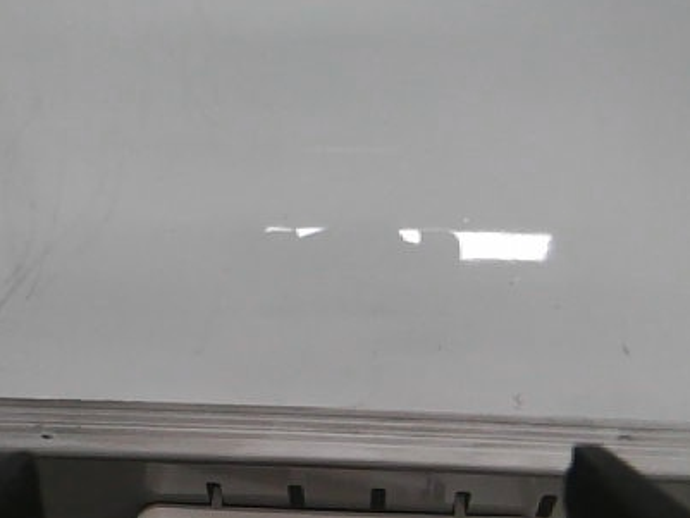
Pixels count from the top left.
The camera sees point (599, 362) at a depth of 27.9 cm.
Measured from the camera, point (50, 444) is 28.5 cm away.
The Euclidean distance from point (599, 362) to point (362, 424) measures 8.0 cm.
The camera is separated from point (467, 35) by 26.8 cm.
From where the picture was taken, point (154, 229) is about 27.9 cm away.
